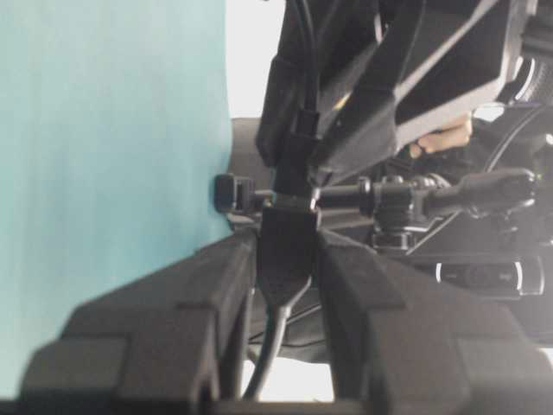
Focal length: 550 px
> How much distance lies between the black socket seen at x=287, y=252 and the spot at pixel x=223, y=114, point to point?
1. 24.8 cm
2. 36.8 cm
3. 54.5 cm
2.
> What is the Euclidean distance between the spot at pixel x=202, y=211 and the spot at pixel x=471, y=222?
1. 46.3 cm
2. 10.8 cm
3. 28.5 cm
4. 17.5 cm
3.
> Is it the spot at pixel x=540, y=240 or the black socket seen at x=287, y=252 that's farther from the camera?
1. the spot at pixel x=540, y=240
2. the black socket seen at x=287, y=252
1.
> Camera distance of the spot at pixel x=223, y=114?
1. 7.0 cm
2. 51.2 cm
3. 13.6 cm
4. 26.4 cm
2.
